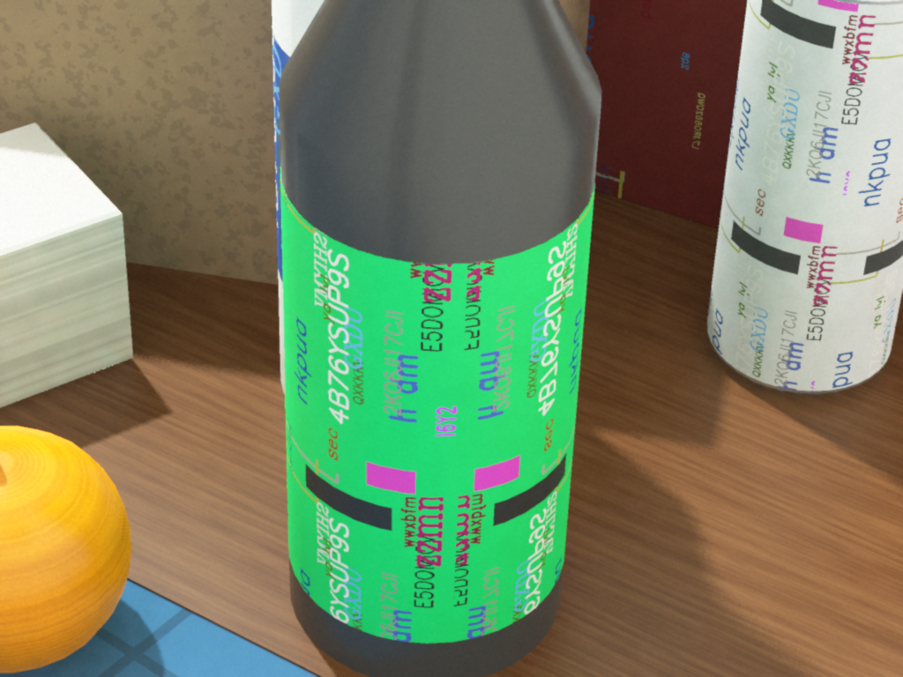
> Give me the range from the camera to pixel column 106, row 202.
~61.9 cm
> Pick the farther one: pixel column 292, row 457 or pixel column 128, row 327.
pixel column 128, row 327
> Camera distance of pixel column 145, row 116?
~65.1 cm
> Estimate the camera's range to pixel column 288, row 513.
~55.7 cm
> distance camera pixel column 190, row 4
~62.4 cm
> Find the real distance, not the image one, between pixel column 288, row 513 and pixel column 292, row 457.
~2.4 cm
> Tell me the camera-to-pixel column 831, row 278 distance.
~61.4 cm
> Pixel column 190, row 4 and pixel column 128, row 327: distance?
~9.2 cm
